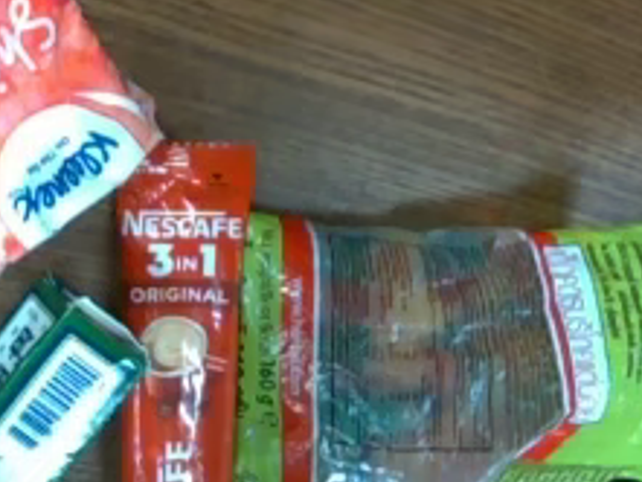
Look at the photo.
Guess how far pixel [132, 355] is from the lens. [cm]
It's about 21cm away.
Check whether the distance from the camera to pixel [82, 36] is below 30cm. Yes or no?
yes
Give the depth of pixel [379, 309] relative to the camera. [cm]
About 25cm.
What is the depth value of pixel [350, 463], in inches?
It's about 10in away.
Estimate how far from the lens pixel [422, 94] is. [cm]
28cm or so.
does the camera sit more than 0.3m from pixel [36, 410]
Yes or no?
no
